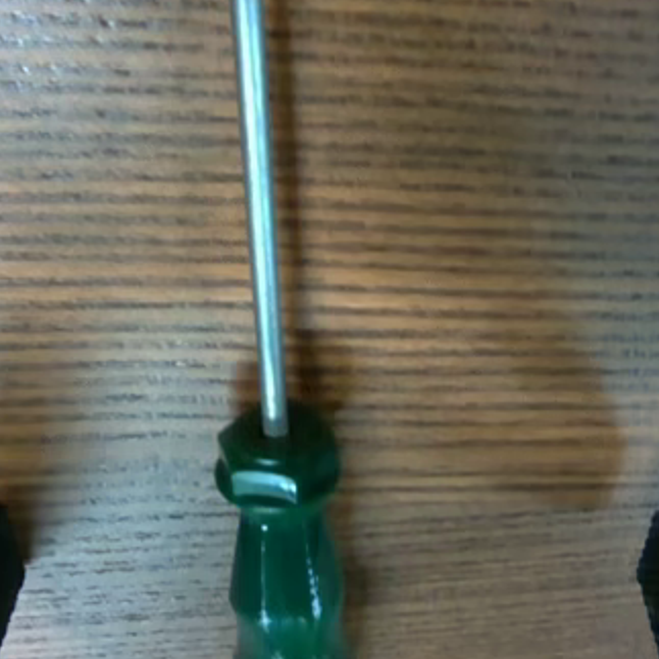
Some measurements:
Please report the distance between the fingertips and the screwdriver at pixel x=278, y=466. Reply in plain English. The screwdriver at pixel x=278, y=466 lies roughly 2.3 cm from the fingertips.
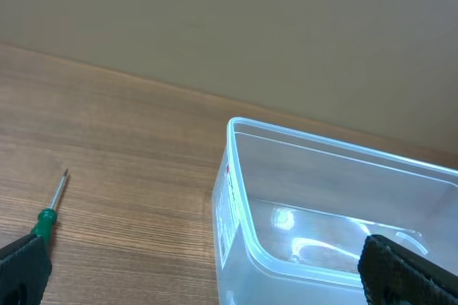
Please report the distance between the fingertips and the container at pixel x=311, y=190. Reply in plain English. The container at pixel x=311, y=190 lies roughly 31.5 cm from the fingertips.
